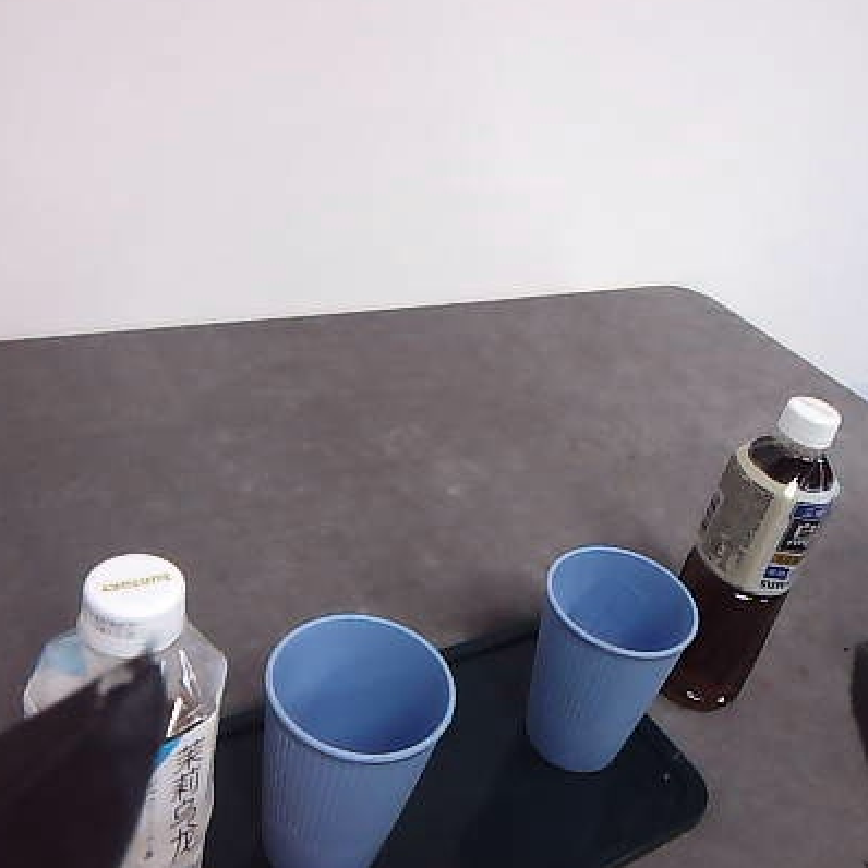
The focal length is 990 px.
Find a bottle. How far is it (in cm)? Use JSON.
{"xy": [779, 487], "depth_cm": 54.9}
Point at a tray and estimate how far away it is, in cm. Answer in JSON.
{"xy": [502, 832], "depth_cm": 51.4}
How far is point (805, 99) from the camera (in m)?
1.191
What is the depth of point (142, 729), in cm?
11.7
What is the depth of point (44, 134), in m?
0.710
